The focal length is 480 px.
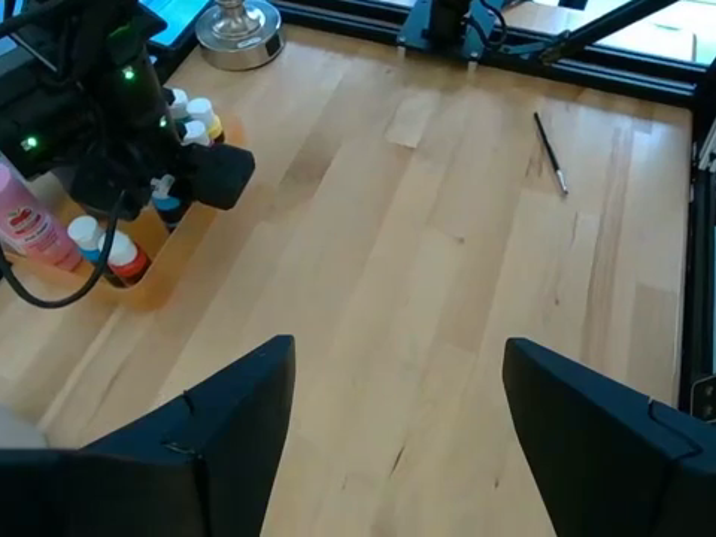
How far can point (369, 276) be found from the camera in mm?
531

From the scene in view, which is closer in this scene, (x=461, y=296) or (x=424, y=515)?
(x=424, y=515)

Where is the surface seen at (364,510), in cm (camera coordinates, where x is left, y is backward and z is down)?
(-0.6, -41.4, 20.9)

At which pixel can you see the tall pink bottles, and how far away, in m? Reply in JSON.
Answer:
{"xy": [8, 217], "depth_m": 0.455}

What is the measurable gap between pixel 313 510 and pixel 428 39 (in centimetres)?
62.9

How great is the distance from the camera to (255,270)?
53.8 centimetres

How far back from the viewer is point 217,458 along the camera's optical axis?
0.062m

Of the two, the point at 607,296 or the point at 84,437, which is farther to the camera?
the point at 607,296

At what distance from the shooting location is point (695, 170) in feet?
1.969

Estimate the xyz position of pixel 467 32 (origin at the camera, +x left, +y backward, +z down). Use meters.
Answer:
(-0.159, -0.700, -0.342)

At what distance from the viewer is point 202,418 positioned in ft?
0.217

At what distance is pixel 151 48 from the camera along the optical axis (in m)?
0.699

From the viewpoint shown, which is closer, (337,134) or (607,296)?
(607,296)

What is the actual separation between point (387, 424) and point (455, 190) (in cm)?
29.4

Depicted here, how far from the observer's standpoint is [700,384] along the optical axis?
439mm

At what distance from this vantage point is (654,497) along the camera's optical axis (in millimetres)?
60

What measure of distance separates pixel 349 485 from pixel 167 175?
12.90 inches

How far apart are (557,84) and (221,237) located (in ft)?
1.669
